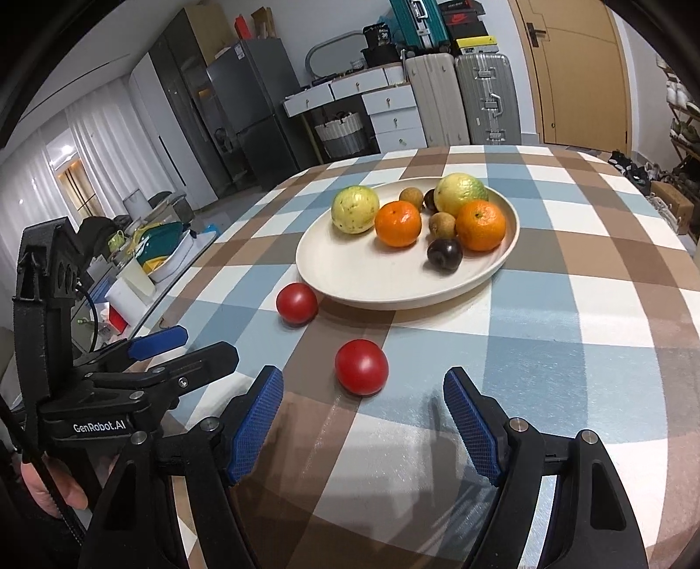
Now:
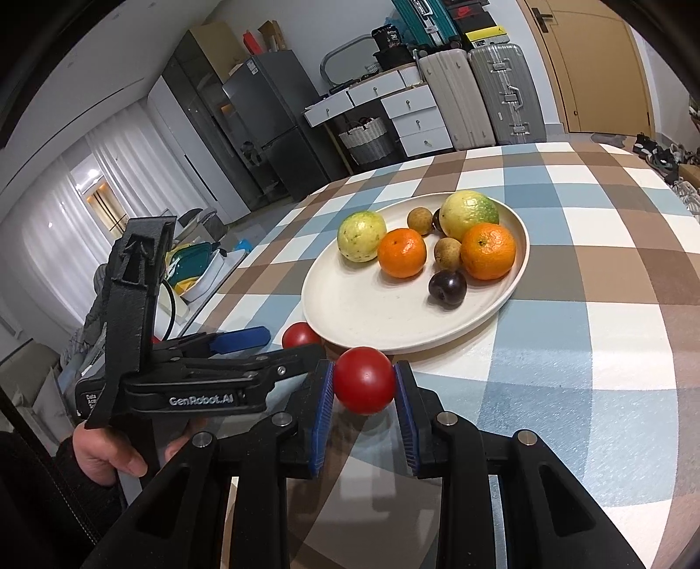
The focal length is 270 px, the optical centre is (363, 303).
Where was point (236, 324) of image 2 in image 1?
[216, 294]
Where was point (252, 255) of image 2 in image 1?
[229, 231]
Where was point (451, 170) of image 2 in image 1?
[435, 162]
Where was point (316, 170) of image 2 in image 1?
[288, 161]
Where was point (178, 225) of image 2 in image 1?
[147, 206]
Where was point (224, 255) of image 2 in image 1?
[194, 236]
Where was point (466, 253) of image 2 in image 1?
[462, 224]
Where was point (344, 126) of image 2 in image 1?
[321, 119]
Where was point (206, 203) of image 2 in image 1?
[174, 187]
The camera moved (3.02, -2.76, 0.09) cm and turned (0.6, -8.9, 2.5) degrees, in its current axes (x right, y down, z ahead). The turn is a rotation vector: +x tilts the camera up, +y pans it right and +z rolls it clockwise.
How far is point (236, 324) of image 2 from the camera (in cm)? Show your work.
In image 1: (216, 294)
Lens distortion: too large to triangulate
Depth by eye ≈ 31.2 cm
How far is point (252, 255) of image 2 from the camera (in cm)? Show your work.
In image 1: (229, 231)
Lens distortion: too large to triangulate
Depth by eye ≈ 47.2 cm
